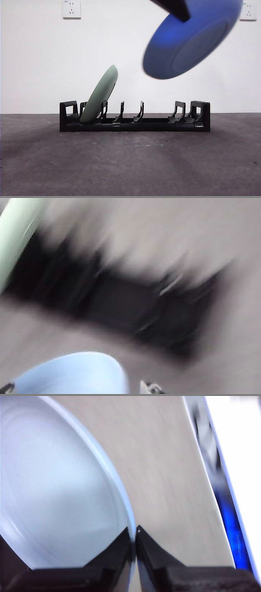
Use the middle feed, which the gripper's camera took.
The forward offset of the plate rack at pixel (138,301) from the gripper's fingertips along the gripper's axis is 15.2 inches.
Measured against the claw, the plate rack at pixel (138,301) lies right.
